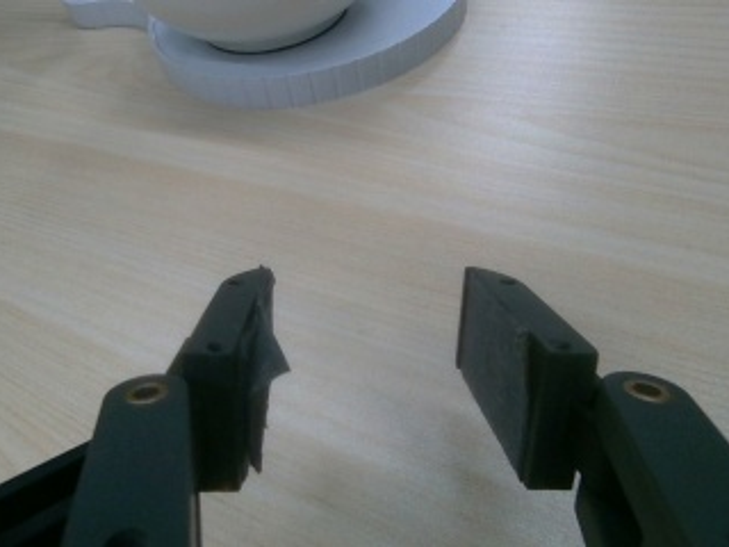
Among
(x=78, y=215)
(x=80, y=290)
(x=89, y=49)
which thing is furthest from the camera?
(x=89, y=49)

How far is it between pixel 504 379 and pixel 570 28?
21.0 centimetres

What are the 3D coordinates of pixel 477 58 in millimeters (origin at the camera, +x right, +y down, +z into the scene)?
(51, -98, 229)

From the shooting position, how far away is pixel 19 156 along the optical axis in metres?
0.229

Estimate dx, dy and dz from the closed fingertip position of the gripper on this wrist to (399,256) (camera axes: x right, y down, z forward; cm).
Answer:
(1.2, -1.2, 5.7)

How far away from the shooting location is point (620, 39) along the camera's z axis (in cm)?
22.4

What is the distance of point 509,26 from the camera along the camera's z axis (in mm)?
240

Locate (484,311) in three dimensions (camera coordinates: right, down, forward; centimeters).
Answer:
(2.2, 0.7, 9.3)

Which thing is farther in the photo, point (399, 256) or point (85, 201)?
point (85, 201)

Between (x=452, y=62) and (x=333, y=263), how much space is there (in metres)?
0.120

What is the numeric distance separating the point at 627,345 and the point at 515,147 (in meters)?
0.086

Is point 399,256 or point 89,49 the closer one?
point 399,256

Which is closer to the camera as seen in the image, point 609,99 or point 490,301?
point 490,301

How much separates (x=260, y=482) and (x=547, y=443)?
0.275 feet

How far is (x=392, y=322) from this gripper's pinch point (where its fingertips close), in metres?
0.045

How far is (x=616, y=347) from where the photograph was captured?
144 mm

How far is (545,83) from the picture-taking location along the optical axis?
213mm

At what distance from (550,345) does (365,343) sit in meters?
0.083

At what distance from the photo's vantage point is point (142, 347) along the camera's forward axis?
0.160 m

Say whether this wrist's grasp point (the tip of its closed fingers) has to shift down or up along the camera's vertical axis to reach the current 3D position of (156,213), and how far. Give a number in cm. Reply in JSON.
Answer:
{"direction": "up", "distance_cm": 3.1}

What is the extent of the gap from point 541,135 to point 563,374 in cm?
14.5

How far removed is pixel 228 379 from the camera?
7.1cm

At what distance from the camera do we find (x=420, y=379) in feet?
0.474

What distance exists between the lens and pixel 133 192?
0.669 ft

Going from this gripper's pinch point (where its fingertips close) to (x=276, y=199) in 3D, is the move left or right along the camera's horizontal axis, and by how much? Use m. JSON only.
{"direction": "left", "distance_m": 0.034}

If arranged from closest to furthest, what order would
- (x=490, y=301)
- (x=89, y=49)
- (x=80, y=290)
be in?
(x=490, y=301), (x=80, y=290), (x=89, y=49)

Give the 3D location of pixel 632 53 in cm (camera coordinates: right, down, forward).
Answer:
(11.2, -9.3, 21.8)
